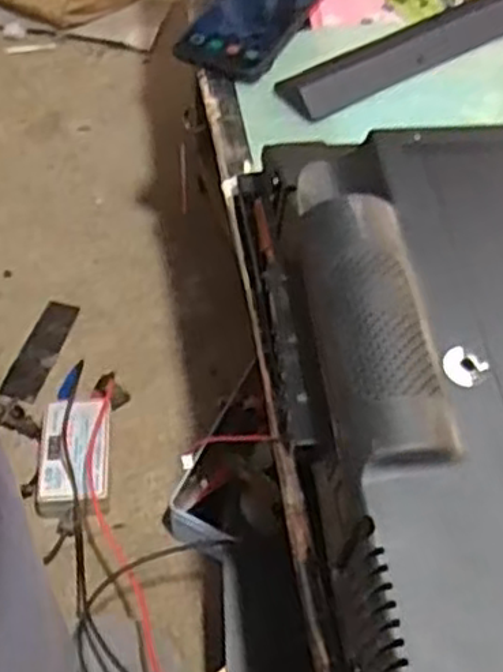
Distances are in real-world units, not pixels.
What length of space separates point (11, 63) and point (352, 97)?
0.63 m

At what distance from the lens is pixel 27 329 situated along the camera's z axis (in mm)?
841

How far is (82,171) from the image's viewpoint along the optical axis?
98.3 centimetres

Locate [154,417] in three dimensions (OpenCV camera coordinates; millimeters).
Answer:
(-89, 73, 802)

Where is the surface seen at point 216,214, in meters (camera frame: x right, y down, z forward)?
(-0.040, -0.137, 0.949)

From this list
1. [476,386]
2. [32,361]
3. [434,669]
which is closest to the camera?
[434,669]

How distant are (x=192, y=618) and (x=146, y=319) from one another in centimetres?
29.6

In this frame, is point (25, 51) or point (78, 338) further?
point (25, 51)

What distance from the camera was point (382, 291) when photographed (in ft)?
1.32

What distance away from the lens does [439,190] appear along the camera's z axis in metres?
0.46

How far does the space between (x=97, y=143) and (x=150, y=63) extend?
0.568 ft

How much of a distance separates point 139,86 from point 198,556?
23.47 inches

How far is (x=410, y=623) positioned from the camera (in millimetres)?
330

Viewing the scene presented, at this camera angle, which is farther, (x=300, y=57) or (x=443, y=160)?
(x=300, y=57)

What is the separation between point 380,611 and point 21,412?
0.51 m

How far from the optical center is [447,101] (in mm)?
619

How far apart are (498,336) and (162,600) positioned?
0.41 metres

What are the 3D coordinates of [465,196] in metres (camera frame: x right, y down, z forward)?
(0.115, -0.075, 0.453)

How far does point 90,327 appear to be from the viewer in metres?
0.85

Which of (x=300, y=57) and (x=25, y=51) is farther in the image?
(x=25, y=51)

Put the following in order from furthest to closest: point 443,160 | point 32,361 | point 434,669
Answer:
point 32,361
point 443,160
point 434,669

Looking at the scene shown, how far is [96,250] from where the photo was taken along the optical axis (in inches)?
35.92

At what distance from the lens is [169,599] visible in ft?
2.34
